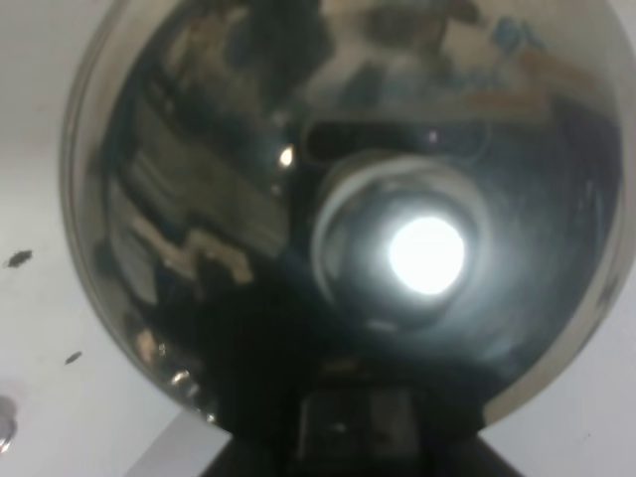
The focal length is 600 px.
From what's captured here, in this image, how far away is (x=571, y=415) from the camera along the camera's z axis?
1.506 feet

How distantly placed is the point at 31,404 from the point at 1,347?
53 mm

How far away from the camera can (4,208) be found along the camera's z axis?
0.805ft

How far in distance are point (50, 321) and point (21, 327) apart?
0.049 feet

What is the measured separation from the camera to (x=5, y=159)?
8.89 inches

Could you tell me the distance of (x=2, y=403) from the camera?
31.0cm

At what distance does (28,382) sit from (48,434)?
0.206 ft

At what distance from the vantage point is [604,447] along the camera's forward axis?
0.46m

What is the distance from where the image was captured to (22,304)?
0.28 meters

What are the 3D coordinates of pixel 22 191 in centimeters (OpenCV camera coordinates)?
(-11.9, -1.9, 24.4)

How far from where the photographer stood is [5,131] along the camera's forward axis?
0.709ft

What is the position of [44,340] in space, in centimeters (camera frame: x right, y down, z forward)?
(-13.9, 5.1, 30.8)

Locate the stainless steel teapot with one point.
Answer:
[348,199]

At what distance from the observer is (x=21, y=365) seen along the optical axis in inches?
11.99
